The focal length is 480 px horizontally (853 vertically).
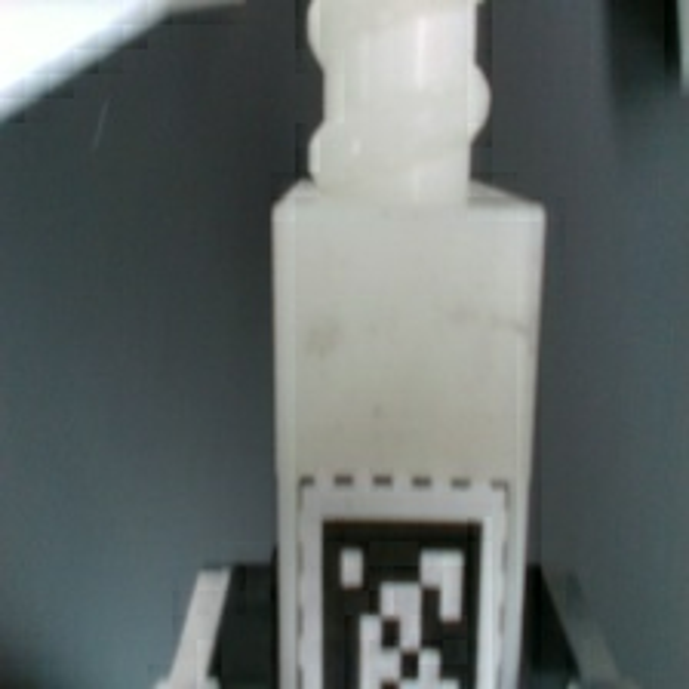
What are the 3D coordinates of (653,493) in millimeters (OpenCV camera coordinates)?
(86, 25, 137)

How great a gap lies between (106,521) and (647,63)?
16.5 cm

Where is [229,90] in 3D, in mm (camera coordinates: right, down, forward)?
(-32, -37, 129)

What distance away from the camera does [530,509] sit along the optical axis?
0.139 m

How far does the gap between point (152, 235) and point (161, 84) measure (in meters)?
0.023

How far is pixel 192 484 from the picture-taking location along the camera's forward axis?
14.2 centimetres

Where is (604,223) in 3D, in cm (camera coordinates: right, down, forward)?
(6.8, -1.7, 13.0)

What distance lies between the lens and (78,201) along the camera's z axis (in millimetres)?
133

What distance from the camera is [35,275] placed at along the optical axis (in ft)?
0.446

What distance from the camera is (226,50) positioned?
12.8 centimetres

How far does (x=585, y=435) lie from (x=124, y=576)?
136 mm

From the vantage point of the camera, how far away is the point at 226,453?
140 millimetres

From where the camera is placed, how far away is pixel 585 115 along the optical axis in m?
0.127

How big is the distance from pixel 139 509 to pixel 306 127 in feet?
0.260

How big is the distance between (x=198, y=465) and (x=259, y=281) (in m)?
0.036

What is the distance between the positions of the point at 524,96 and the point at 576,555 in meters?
0.074

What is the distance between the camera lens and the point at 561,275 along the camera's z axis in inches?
5.18

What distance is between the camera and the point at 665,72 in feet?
0.411
